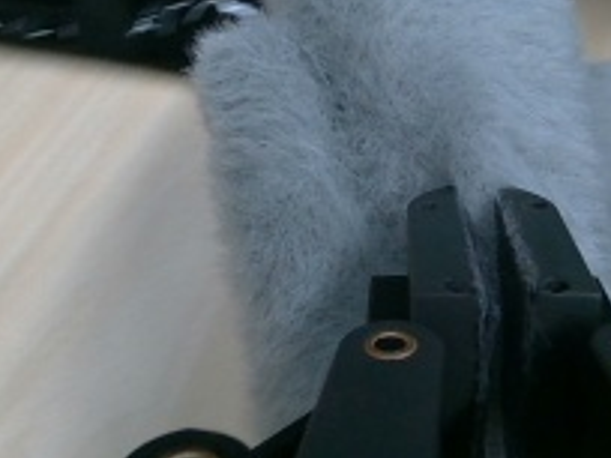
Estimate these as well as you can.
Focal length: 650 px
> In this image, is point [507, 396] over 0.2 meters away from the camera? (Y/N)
N.
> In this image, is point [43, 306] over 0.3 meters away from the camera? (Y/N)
N.
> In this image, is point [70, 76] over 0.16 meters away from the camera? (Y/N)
Y.
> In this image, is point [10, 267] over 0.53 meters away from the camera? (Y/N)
N.
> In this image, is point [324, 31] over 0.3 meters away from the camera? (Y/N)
N.
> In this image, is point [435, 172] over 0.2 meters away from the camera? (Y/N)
N.
